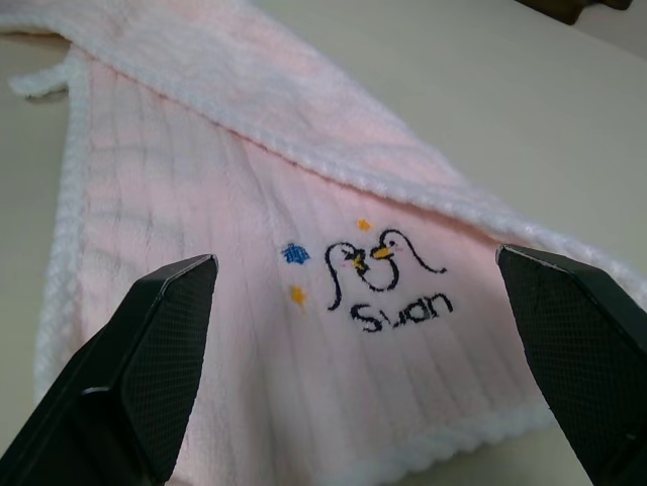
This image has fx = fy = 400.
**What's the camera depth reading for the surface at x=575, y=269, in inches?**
3.0

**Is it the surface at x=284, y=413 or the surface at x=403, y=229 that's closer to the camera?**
surface at x=284, y=413

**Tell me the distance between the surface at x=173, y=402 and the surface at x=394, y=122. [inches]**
8.0

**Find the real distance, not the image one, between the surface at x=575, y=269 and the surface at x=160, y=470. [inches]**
3.3

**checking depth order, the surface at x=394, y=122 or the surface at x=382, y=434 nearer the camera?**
surface at x=382, y=434

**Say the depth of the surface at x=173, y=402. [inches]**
2.8

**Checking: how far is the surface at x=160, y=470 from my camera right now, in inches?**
2.6

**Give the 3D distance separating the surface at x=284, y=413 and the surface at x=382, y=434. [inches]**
1.2

